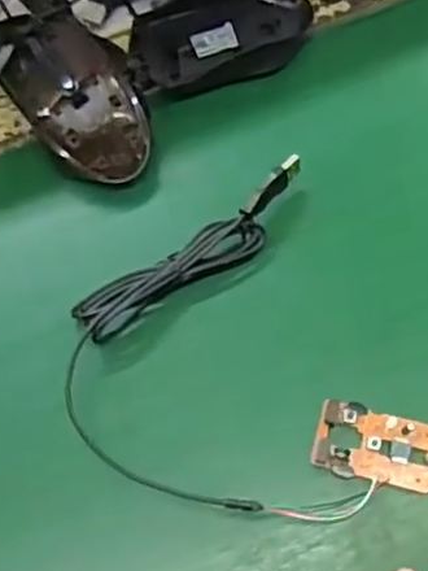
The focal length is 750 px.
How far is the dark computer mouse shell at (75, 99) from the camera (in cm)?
44.1
